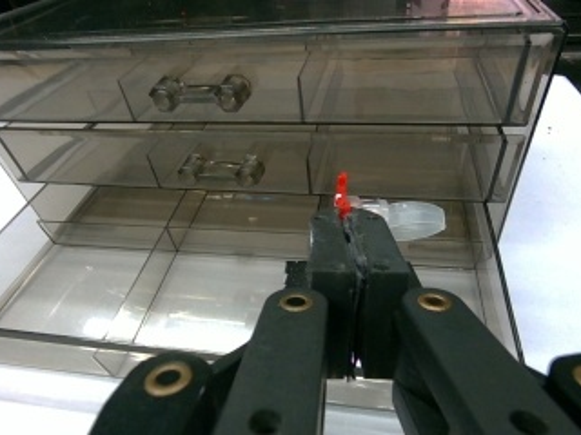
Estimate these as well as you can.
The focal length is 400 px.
pixel 124,49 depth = 15 cm
the bottom drawer at 89,303 or pixel 287,31 farther away = the bottom drawer at 89,303
pixel 502,247 camera range = 19 cm
distance from camera to pixel 175,98 = 15 cm
